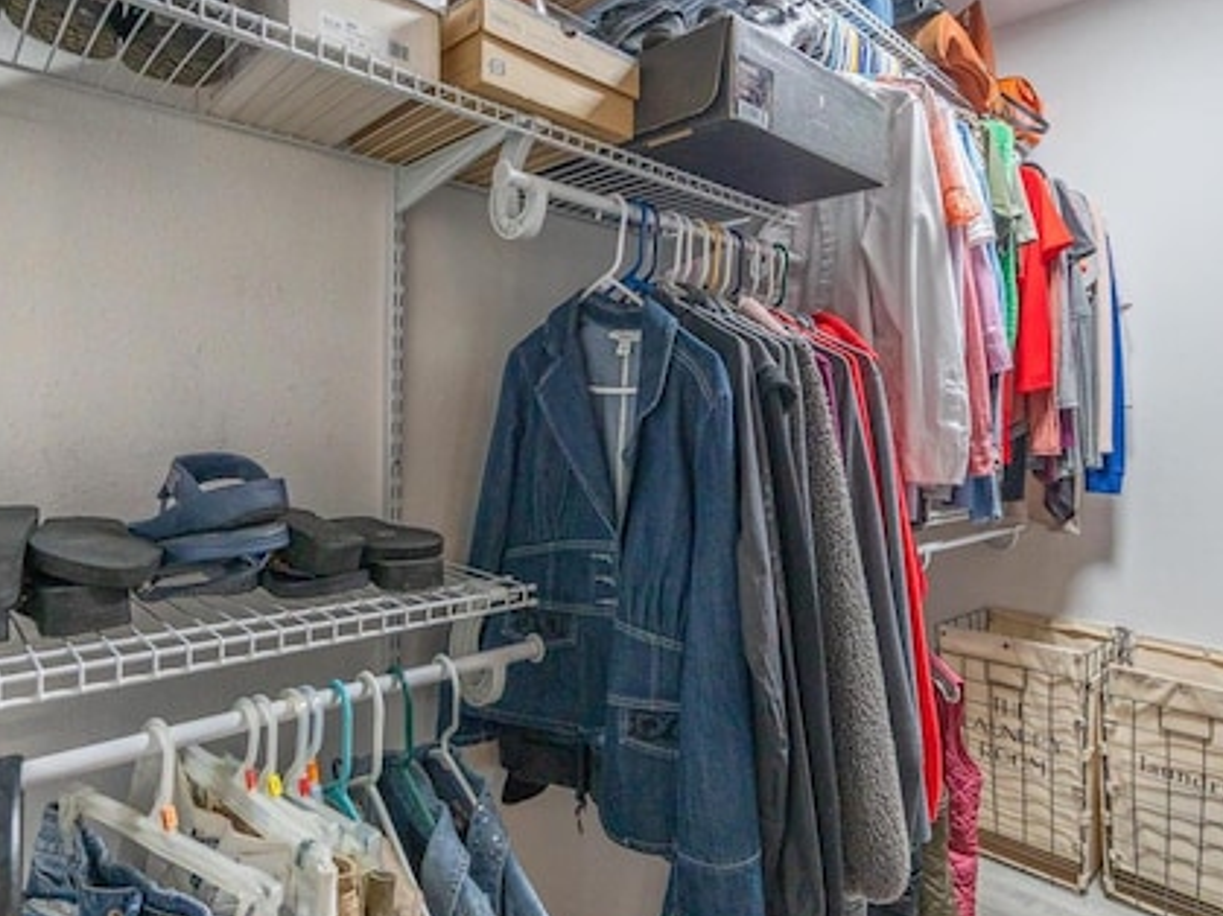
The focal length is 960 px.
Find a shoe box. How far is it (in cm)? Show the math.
Position in the image: (757, 115)
Edges: (643, 77), (885, 158)
Span in pixels = √((885 - 643)² + (158 - 77)²) = 255 px
Actual span ≈ 30.7 cm
Distance = focal length × actual span / span in pixels = 960 × 30.7 / 255 = 115.6 cm
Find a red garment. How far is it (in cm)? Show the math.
Position in the image: (909, 558)
Edges: (839, 319), (938, 803)
Span in pixels = √((938 - 839)² + (803 - 319)²) = 494 px
Actual span ≈ 70.0 cm
Distance = focal length × actual span / span in pixels = 960 × 70.0 / 494 = 136.0 cm
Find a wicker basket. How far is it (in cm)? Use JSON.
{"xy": [1189, 780], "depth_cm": 190.6}
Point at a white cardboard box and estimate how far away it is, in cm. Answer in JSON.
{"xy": [334, 18], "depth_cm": 92.4}
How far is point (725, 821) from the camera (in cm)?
97.6
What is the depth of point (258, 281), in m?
1.13
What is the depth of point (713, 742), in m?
0.99
